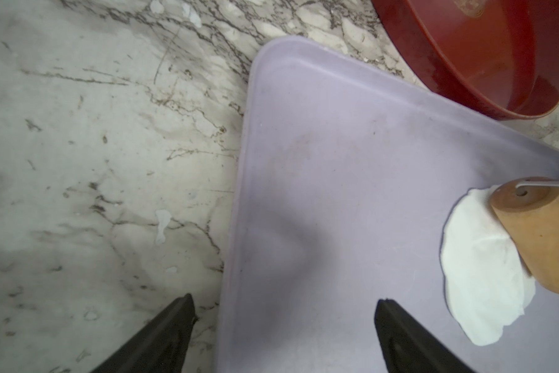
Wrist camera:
If the photo were rotated a quarter turn clockwise, would the round glossy red tray near (487, 52) end up nearer the bottom or top?
=> bottom
If every pixel's x were replaced by width minus x, which side would the dough near (489, 283) land on, right or left?
=> left
